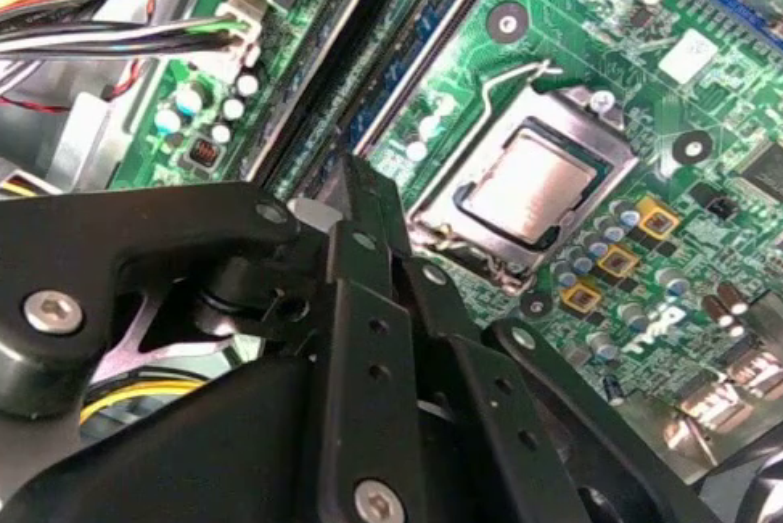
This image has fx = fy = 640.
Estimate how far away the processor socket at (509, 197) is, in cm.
21.0
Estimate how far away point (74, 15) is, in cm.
14.0
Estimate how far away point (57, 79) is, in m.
0.214
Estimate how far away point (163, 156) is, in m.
0.211
